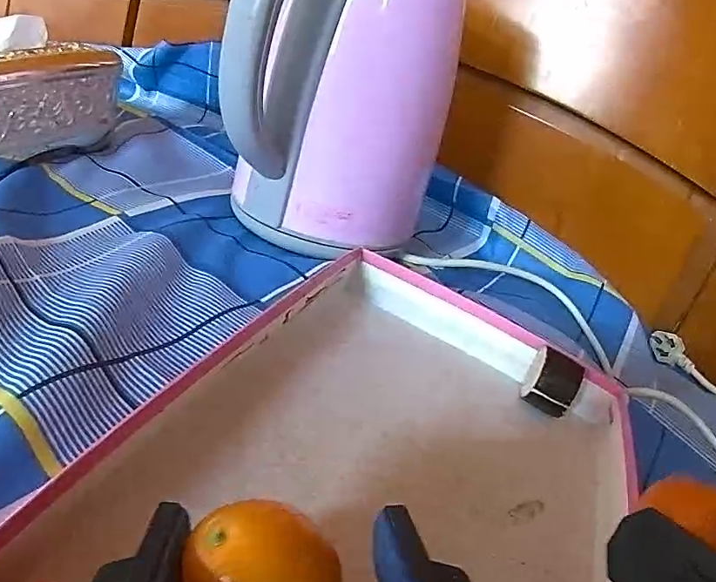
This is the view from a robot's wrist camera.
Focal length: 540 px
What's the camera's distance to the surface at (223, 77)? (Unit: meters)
0.280 m

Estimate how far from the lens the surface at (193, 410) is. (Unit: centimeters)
18.6 cm

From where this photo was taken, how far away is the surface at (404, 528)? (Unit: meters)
0.104 m

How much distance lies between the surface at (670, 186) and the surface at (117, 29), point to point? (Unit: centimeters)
73.4 cm

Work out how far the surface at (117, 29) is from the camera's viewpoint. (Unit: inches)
26.3 in

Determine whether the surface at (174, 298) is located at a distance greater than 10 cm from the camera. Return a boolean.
true

